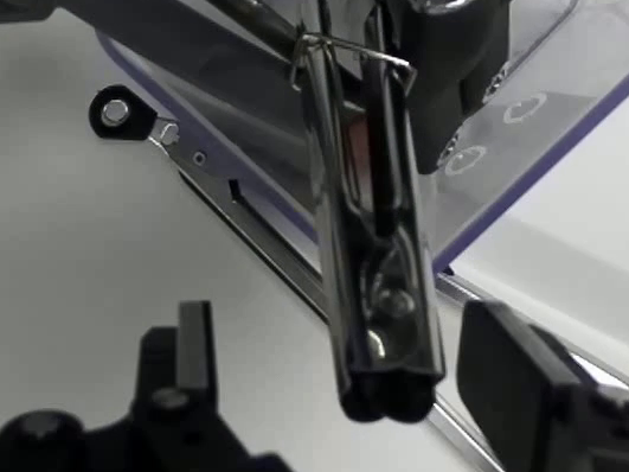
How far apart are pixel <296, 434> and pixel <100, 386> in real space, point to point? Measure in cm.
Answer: 10.1
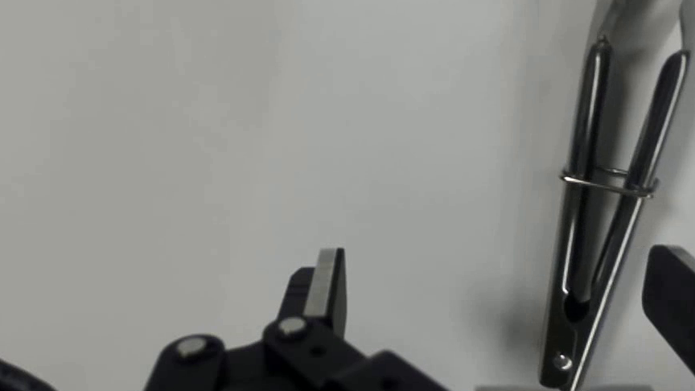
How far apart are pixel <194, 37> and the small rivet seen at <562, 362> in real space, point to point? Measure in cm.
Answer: 20.0
